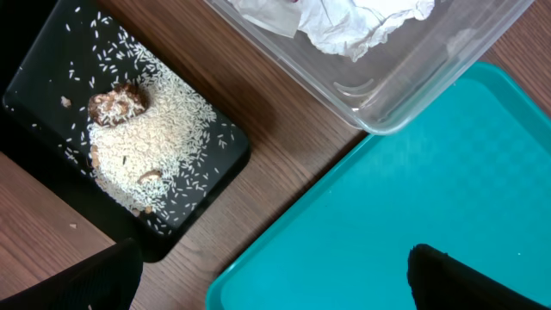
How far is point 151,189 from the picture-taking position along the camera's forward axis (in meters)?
0.324

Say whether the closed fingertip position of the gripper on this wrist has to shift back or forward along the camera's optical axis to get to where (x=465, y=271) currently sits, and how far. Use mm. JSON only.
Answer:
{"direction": "back", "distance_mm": 24}

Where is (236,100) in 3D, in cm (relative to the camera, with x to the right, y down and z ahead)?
(-4.3, -6.0, 30.2)

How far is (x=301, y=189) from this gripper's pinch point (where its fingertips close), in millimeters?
223

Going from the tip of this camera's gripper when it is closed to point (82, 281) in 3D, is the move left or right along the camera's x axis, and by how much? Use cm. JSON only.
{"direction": "left", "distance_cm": 4.6}

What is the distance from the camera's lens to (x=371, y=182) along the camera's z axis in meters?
0.306

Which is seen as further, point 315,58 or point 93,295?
point 315,58

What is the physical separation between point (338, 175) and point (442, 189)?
113mm

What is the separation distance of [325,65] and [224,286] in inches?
11.24

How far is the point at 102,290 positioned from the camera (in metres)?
0.075

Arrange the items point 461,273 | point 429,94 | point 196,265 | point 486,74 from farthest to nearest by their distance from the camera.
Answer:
1. point 196,265
2. point 486,74
3. point 429,94
4. point 461,273

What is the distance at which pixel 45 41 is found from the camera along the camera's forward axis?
0.302m

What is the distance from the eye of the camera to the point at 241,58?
0.962 feet

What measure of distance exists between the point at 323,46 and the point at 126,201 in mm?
281

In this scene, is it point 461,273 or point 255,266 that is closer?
point 461,273

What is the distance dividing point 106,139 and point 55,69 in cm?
9.4

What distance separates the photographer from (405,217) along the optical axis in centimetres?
31.1

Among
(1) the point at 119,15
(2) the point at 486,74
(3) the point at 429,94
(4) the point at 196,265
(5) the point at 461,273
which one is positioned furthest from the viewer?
(4) the point at 196,265

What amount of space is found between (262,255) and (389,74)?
0.804 ft

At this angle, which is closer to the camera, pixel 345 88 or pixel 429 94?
pixel 429 94

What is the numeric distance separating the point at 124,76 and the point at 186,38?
80mm

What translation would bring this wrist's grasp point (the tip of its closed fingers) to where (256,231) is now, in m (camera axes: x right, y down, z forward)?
(-0.023, 0.055, 0.235)

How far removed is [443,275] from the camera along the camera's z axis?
0.250 feet

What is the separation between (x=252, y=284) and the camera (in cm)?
34.3

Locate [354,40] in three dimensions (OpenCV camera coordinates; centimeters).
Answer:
(7.3, -10.8, 26.0)

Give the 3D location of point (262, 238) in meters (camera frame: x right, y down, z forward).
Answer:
(-0.016, 0.094, 0.322)

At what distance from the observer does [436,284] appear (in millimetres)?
80
